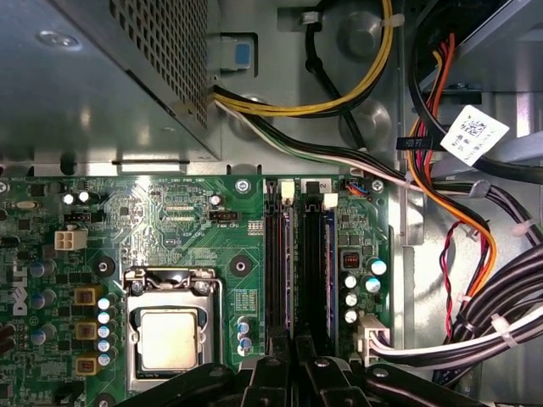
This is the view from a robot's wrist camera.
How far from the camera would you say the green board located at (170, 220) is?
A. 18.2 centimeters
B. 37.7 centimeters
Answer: A.
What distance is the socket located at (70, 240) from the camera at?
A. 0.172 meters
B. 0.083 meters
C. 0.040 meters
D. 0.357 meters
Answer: A.
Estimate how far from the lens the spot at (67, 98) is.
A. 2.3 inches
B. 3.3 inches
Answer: B.
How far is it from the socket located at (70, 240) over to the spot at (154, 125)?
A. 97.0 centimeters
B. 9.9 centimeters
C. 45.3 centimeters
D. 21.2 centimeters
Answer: B.
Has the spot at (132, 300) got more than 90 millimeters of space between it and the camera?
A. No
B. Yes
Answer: B.
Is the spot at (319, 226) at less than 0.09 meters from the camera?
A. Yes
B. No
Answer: B.
